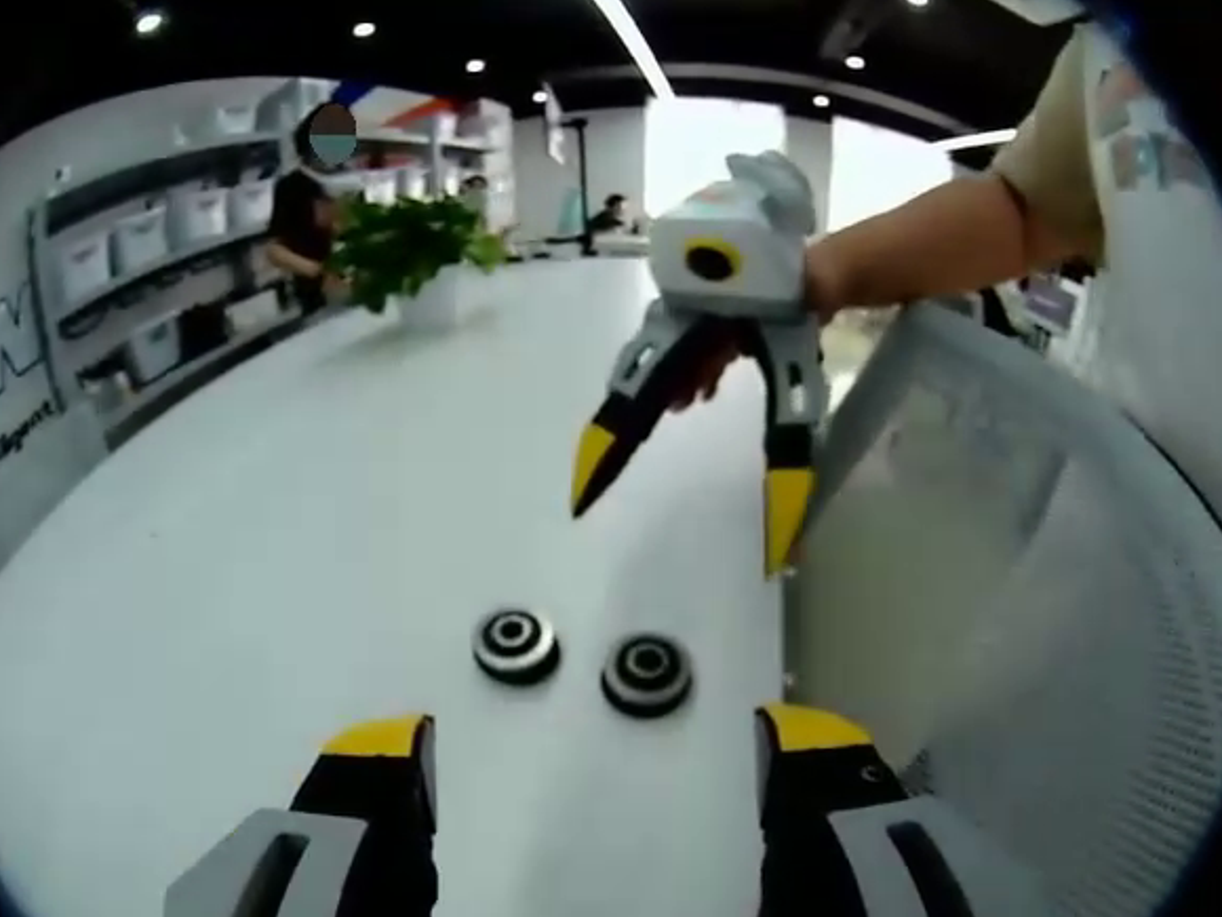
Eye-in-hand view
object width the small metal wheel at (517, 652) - 1.7 inches
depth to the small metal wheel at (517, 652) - 8.3 inches
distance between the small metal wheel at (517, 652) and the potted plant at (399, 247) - 29.3 inches
